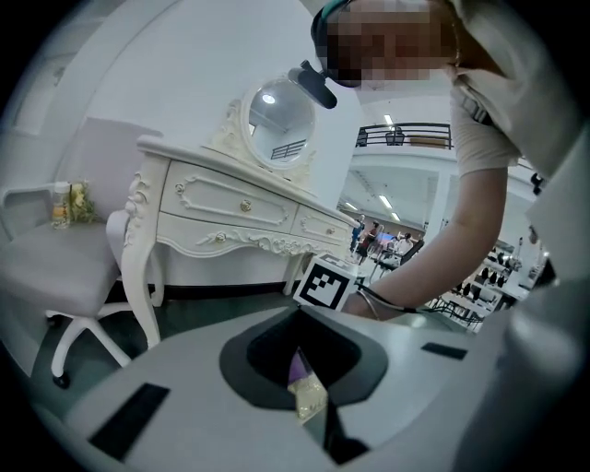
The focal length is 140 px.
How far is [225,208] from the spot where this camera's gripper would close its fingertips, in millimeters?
308

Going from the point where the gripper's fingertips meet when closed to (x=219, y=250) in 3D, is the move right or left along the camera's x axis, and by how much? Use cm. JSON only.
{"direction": "left", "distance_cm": 21.3}

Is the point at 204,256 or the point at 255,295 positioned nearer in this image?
the point at 204,256

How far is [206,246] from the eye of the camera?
32.3 centimetres

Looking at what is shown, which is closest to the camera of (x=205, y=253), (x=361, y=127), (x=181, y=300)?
(x=205, y=253)

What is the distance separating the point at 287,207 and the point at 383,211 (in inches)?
246.15

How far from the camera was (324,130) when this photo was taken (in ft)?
3.00

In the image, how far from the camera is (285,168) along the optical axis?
823mm

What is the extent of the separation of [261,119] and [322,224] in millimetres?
700

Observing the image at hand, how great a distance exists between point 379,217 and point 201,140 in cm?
642.3

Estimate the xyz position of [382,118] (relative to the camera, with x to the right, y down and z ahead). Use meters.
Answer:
(3.003, -4.058, 3.451)

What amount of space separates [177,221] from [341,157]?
1.32m

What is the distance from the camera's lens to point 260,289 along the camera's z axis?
3.474 ft

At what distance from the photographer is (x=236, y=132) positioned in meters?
0.58

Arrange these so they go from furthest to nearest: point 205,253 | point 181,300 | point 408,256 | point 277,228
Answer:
1. point 408,256
2. point 181,300
3. point 277,228
4. point 205,253

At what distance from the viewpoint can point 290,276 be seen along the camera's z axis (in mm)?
1133

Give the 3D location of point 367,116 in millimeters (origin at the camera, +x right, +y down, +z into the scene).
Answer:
(2620, -4326, 3756)

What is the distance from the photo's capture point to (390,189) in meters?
3.85

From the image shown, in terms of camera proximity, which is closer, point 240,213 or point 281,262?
point 240,213

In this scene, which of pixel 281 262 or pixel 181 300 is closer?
pixel 181 300

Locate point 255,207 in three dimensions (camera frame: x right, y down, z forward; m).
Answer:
(-0.112, -0.082, 0.388)

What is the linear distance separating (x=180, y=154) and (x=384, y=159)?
3.58 m

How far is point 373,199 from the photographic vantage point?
15.866 feet

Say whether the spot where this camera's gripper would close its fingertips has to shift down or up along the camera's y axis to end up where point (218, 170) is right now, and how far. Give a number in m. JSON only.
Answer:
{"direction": "up", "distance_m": 0.206}

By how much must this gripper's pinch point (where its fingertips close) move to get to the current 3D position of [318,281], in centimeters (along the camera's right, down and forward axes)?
(2.3, 0.7, 6.7)

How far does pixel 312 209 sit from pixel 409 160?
10.166ft

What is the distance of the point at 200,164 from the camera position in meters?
0.25
